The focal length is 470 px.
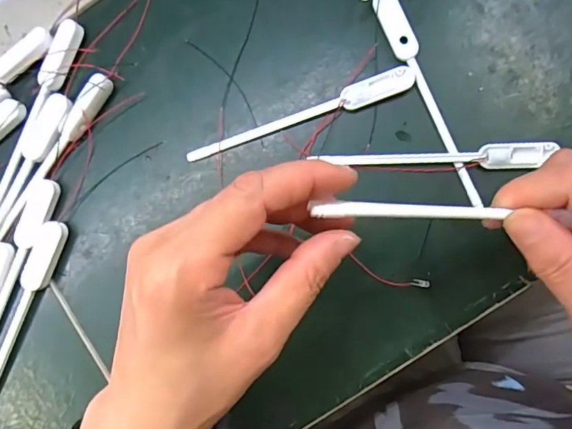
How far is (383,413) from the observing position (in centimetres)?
36.8

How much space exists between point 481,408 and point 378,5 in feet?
0.87

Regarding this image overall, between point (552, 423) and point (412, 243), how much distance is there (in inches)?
5.36

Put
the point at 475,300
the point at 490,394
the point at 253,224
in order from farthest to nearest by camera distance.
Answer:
the point at 490,394 > the point at 475,300 > the point at 253,224

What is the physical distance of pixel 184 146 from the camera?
301 mm

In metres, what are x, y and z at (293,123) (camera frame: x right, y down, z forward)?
(0.005, -0.057, 0.293)

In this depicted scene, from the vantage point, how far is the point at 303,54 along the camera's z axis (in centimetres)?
29.9

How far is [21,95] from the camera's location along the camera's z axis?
310 mm

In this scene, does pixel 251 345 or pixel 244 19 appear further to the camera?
pixel 244 19

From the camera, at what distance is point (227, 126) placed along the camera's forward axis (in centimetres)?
29.8

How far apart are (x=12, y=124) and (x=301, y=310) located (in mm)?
235

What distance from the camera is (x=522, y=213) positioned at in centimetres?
20.7

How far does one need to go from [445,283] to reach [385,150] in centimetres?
8.8

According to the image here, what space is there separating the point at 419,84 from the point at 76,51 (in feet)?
0.71

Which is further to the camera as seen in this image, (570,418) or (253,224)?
(570,418)

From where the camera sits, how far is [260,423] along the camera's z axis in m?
0.29

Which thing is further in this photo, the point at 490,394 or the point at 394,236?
the point at 490,394

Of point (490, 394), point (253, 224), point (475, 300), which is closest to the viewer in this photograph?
point (253, 224)

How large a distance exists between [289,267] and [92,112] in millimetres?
183

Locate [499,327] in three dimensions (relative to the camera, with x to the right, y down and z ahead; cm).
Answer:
(19.2, 10.2, 42.6)

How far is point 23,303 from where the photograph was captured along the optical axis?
29.9 cm

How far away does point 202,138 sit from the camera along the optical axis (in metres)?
0.30

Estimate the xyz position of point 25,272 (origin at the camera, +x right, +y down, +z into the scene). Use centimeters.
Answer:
(-16.4, 3.7, 29.8)
